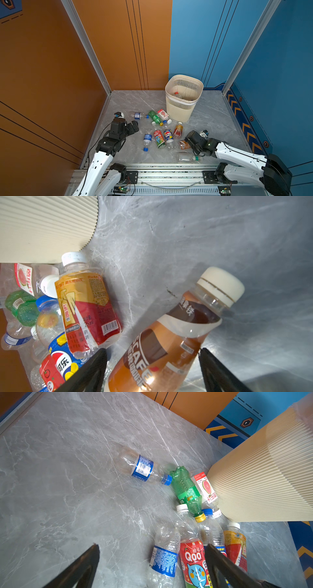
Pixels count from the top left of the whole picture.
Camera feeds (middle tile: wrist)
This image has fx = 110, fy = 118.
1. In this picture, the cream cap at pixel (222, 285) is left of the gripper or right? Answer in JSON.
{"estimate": "right"}
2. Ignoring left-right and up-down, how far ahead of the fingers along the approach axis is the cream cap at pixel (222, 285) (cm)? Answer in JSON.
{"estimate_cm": 1.3}
